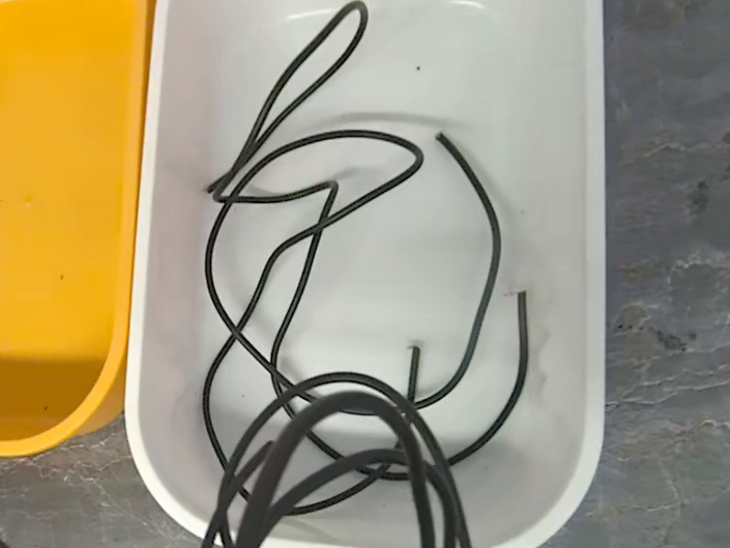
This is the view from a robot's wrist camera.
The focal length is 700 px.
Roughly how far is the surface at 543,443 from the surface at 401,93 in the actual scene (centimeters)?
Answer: 15.8 cm.
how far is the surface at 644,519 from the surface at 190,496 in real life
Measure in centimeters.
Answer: 17.9 cm.
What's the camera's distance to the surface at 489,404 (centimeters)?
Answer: 30.6 cm.
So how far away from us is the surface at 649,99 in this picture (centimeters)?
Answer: 34.2 cm.
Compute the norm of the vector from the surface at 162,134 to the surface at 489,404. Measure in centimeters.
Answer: 17.0 cm.
